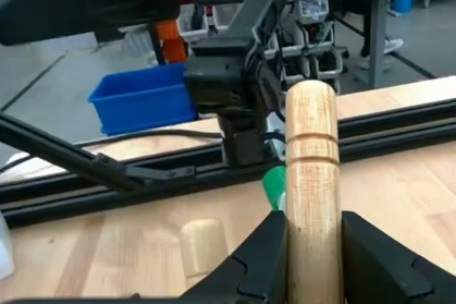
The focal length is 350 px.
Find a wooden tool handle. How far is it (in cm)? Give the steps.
Position in the image: (309, 174)
Edges: (286, 220), (341, 219)
Span in the image = √((341 - 286)² + (220 - 219)²) = 55 px
Real span ≈ 1.5 cm
Distance = focal length · real span / span in the image = 350 · 1.5 / 55 = 9.5 cm
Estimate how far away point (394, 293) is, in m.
0.063
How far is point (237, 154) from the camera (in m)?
0.408
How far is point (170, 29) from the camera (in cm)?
218.2
